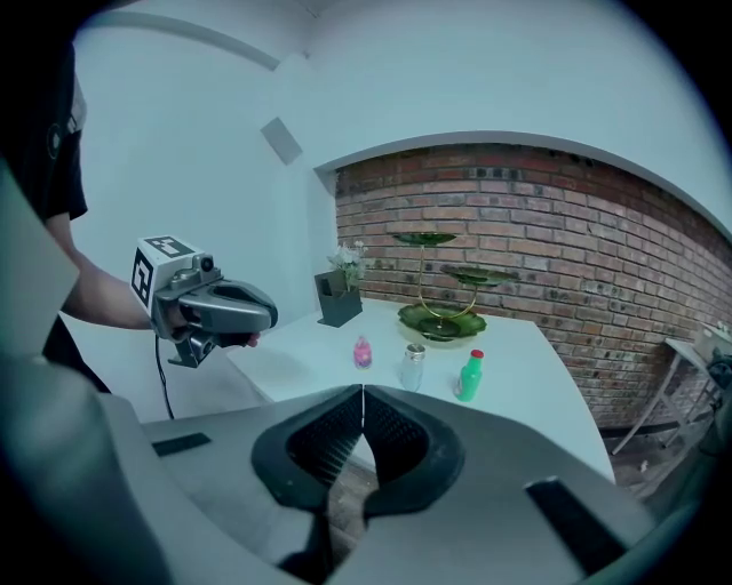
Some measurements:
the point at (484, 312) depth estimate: 676 millimetres
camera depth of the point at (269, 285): 750 millimetres
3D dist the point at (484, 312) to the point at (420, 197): 582 millimetres
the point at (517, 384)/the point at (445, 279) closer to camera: The point at (517, 384)
